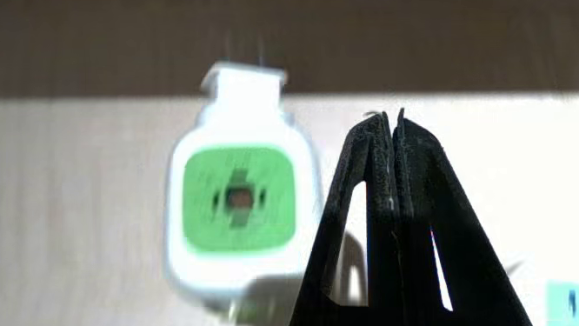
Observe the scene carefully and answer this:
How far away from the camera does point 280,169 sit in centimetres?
14.8

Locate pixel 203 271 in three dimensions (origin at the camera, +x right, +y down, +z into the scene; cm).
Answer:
(-2.1, 2.7, 14.3)

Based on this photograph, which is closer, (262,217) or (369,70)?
(262,217)

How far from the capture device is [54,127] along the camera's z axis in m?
0.276

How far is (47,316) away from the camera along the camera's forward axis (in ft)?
0.815

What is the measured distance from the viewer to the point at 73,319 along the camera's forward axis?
0.812ft

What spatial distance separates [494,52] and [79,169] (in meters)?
0.208

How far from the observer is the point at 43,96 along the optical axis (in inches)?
11.09

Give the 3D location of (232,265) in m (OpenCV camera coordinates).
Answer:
(-0.014, 0.025, 0.143)

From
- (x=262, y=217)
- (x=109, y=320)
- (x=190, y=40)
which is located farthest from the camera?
(x=190, y=40)

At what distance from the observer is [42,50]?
28.9 centimetres

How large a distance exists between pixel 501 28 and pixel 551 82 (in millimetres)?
38

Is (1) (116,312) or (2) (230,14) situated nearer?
(1) (116,312)

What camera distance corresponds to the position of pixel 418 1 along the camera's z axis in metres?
0.288

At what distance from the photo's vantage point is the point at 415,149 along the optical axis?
4.53 inches

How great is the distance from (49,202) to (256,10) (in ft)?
0.441

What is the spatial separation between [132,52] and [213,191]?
16.3 cm

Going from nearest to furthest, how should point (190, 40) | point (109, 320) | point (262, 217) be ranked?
point (262, 217) < point (109, 320) < point (190, 40)

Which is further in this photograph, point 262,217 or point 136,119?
point 136,119

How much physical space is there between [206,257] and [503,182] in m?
0.165

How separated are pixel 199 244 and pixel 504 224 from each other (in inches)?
6.30

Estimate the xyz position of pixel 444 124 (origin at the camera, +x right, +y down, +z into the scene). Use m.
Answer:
(0.075, -0.018, 0.265)

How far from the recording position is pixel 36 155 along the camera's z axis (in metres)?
0.272
